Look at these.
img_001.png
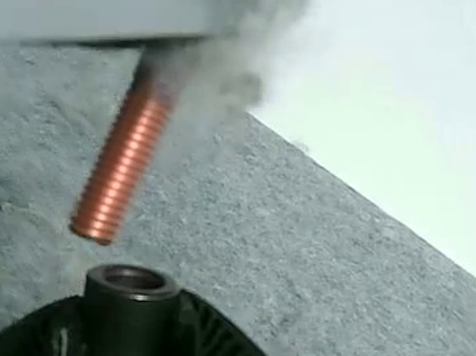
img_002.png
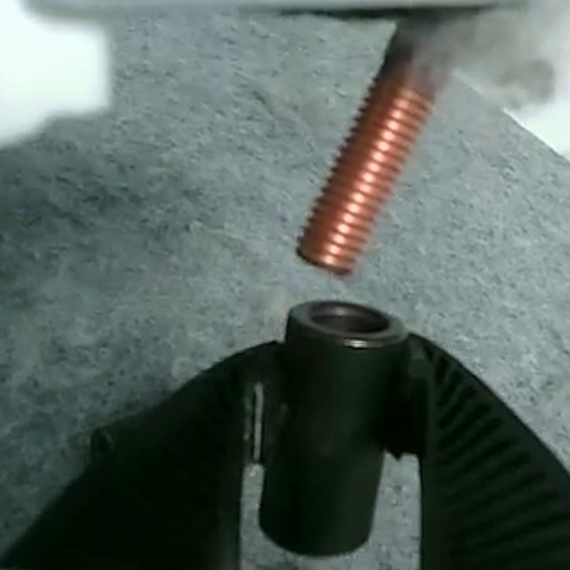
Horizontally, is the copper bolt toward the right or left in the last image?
Right.

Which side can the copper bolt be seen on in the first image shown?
Left.

